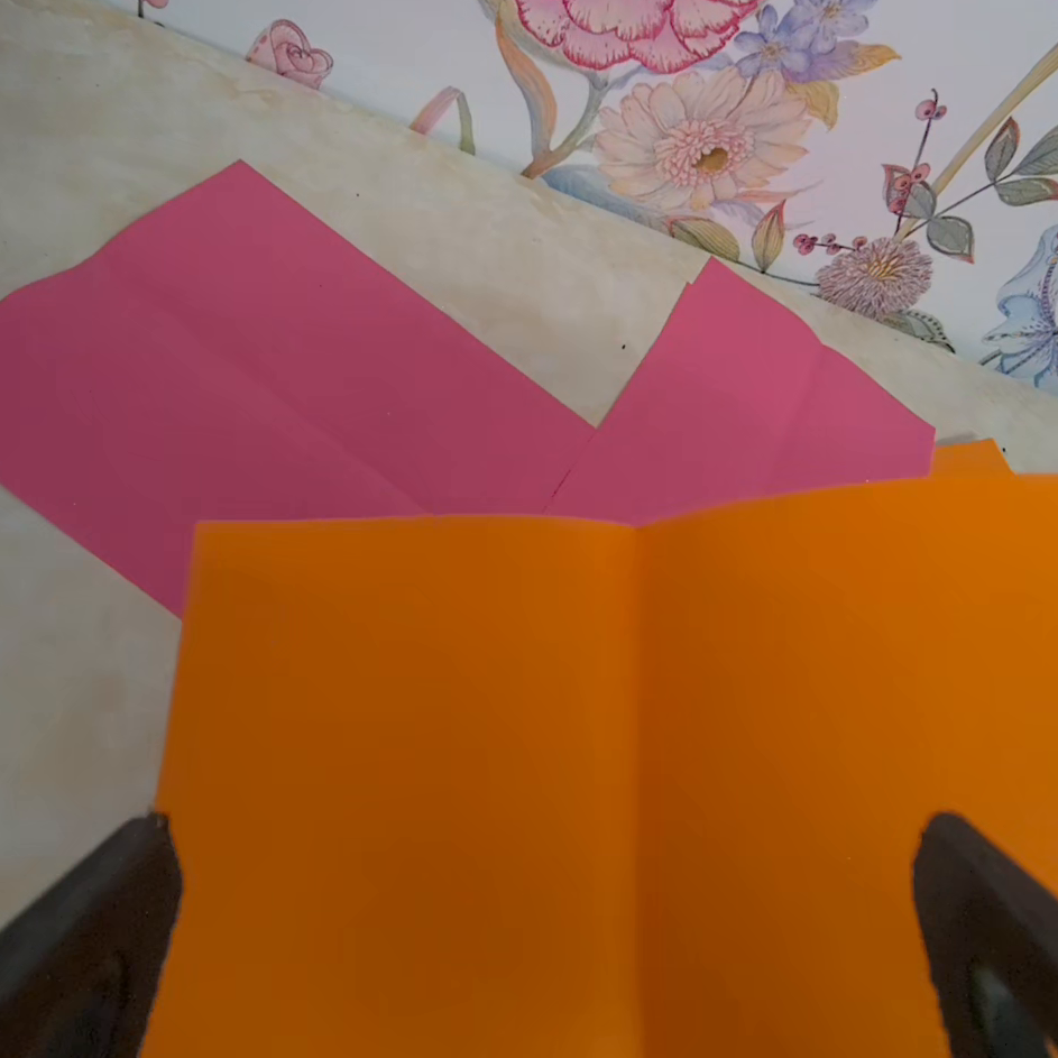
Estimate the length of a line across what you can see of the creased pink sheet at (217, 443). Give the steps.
Real size ~ 20.2 cm
Endpoints: (120, 572), (361, 253)
Size in the image = sqrt((361 - 120)**2 + (572 - 253)**2) = 400 px
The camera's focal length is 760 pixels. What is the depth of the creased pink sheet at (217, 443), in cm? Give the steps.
Depth = focal length * real size / size in the image = 760 * 20.2 / 400 = 38.4 cm
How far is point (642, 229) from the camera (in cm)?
55.3
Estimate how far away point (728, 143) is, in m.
0.506
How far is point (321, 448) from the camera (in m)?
0.361
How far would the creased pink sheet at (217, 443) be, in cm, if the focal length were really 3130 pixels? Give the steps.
Depth = focal length * real size / size in the image = 3130 * 20.2 / 400 = 158.1 cm
